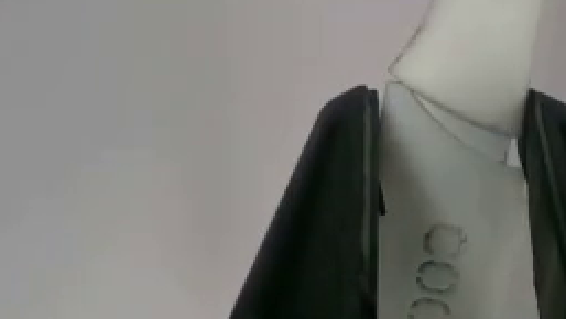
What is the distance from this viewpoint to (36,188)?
0.25 meters

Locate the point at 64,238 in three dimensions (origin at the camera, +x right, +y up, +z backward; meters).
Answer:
(-0.068, -0.025, -0.245)

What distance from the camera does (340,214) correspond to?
8.9cm

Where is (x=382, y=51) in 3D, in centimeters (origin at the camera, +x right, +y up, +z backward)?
(3.3, 3.5, -23.2)

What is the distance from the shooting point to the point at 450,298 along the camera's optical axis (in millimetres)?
112

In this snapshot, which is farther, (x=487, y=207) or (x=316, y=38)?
(x=316, y=38)

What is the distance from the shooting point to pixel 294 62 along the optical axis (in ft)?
0.78

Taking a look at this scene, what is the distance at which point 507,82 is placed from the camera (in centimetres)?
10.2

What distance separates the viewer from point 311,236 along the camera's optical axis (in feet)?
0.28

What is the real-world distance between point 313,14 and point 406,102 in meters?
0.14

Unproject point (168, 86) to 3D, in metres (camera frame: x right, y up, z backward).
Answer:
(-0.036, 0.024, -0.243)

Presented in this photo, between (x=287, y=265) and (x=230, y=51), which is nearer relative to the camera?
(x=287, y=265)

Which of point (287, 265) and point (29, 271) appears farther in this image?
point (29, 271)

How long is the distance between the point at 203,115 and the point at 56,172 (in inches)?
2.01

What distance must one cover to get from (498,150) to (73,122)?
0.571 feet

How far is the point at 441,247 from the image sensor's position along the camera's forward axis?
109 millimetres

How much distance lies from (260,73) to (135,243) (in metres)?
0.07

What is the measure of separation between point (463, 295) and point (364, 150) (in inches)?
1.26

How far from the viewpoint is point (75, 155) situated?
247 mm

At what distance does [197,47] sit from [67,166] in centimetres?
5.7

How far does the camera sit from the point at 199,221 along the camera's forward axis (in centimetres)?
24.0
